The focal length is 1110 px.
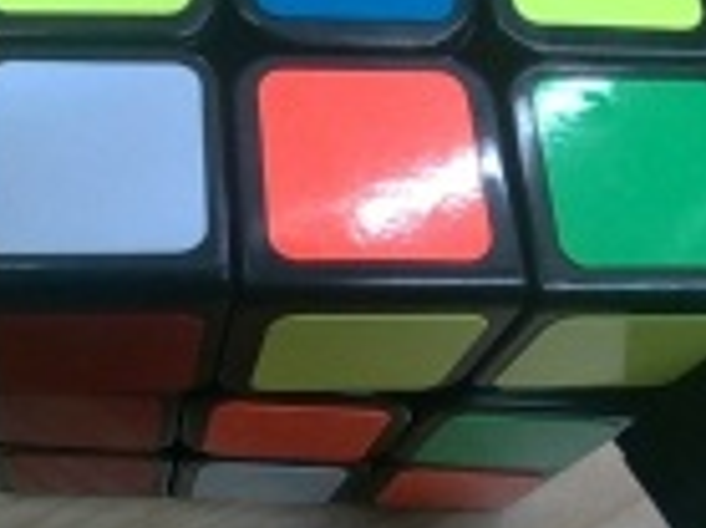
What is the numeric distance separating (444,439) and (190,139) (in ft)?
0.113

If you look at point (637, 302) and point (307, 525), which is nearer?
point (637, 302)

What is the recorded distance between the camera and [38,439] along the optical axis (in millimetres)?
86

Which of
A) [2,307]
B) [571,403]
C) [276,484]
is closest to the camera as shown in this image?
[2,307]

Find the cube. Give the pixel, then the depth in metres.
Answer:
(342, 7), 0.077 metres

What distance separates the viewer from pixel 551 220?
0.073 m

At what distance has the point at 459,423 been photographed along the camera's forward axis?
88 millimetres

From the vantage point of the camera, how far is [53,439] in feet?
0.282

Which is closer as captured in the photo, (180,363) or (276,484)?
(180,363)

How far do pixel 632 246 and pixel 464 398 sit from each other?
0.018 meters

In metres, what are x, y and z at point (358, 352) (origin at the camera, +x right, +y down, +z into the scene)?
(0.000, 0.006, 0.075)

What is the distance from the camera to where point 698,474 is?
3.49 inches

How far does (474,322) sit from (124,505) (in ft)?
0.191

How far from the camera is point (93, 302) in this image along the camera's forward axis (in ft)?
0.218

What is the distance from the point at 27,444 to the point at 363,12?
4.3 centimetres

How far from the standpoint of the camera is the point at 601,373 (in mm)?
82

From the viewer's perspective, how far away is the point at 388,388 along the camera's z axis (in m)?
0.081

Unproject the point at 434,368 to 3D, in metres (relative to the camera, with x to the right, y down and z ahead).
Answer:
(0.005, 0.007, 0.078)
